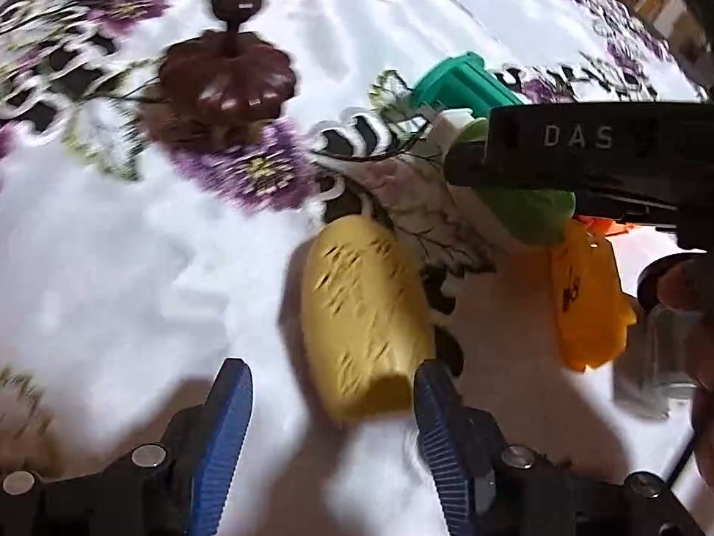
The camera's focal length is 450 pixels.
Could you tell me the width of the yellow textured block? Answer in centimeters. Looks like 4.4 centimetres.
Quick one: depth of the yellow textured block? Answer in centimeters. Somewhere near 14.2 centimetres.
